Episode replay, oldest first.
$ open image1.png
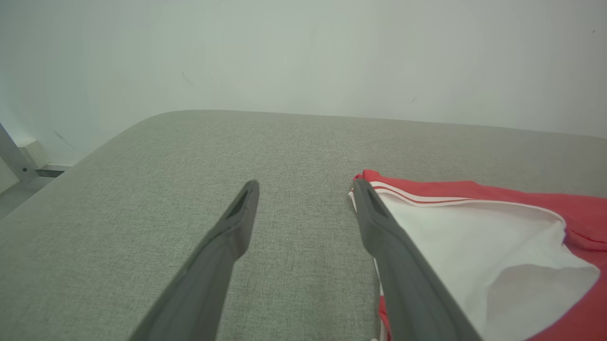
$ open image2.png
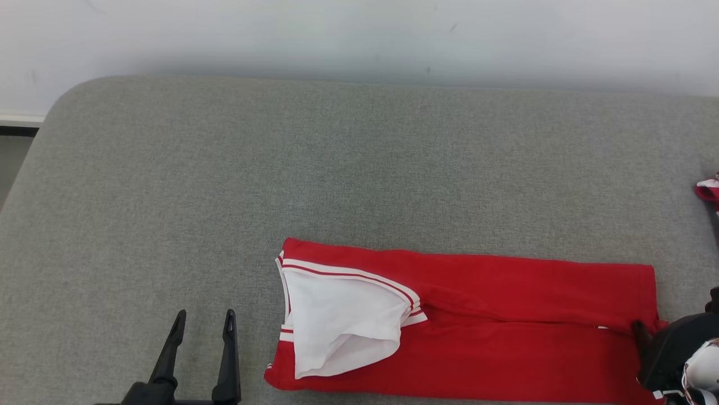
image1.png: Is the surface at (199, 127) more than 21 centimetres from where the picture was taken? Yes.
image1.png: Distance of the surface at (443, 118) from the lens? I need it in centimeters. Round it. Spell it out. Sixty-two centimetres.
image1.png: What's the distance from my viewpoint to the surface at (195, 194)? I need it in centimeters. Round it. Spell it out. Twenty-four centimetres.
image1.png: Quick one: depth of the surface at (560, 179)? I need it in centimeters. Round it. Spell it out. Twenty-nine centimetres.
